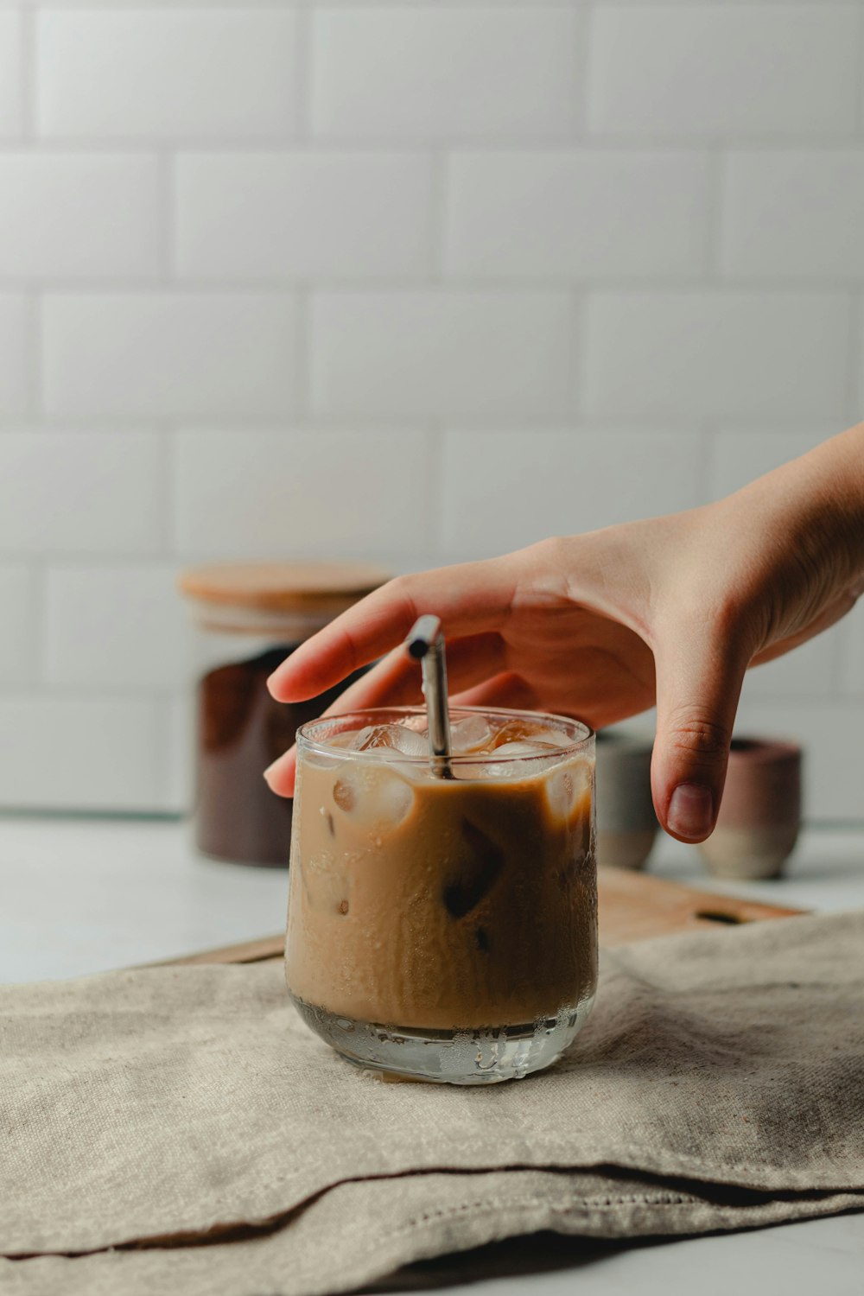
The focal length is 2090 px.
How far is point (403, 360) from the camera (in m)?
0.92
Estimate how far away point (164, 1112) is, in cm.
57.4
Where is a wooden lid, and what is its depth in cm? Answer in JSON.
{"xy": [282, 583], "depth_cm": 85.9}
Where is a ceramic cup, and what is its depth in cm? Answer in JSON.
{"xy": [757, 810], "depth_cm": 84.4}
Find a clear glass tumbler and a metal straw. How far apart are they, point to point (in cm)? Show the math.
Clear glass tumbler: at (444, 892), depth: about 56.8 cm
Metal straw: at (433, 689), depth: about 56.6 cm
Gap across the image: about 5.5 cm
Depth gap = 56.8 - 56.6 = 0.2 cm
Total distance = sqrt(gap across the image^2 + depth gap^2) = sqrt(5.5^2 + 0.2^2) = 5.5 cm
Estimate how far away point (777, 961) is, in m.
0.69
